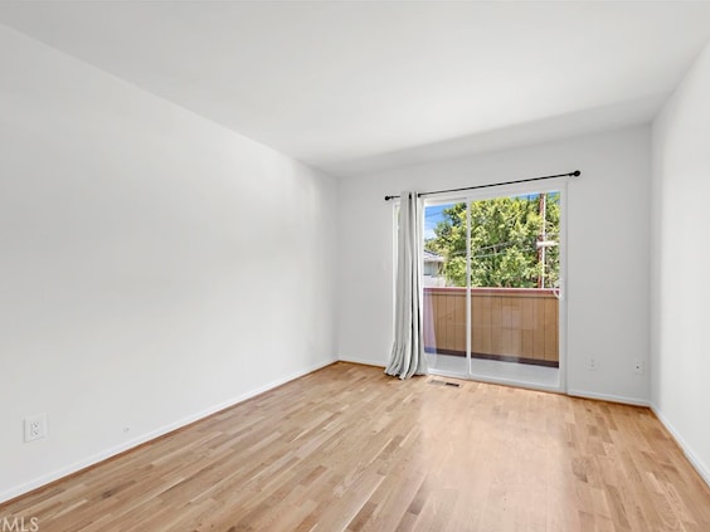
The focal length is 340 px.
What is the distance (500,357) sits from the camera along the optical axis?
3728 mm

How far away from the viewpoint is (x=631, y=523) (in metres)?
1.57

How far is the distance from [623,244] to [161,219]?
389 cm

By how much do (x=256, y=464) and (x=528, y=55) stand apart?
2.98 metres

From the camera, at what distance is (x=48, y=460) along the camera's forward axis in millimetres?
1961

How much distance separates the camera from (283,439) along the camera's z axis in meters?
2.46

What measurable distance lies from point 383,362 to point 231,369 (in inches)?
76.1

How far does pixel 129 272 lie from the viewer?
2.36 meters

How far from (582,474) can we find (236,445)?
2190 mm

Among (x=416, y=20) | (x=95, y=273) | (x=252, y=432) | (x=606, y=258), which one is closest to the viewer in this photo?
(x=416, y=20)

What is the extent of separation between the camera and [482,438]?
245 cm

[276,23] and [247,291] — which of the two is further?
[247,291]

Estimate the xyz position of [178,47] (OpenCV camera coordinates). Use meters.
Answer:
(-1.01, -1.26, 2.00)

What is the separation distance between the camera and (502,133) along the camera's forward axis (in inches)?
125

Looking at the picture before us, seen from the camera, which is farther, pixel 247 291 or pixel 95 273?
pixel 247 291

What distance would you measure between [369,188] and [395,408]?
8.83 feet

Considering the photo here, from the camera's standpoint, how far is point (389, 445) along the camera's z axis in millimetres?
2357

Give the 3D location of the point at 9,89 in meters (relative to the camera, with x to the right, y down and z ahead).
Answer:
(-1.83, -0.93, 1.86)

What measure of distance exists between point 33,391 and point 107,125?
164cm

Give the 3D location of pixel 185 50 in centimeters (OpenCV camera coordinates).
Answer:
(-99, -125, 203)

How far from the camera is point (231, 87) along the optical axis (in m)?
2.41

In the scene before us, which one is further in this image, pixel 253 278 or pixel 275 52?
pixel 253 278

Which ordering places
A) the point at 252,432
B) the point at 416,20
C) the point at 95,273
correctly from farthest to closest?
the point at 252,432
the point at 95,273
the point at 416,20
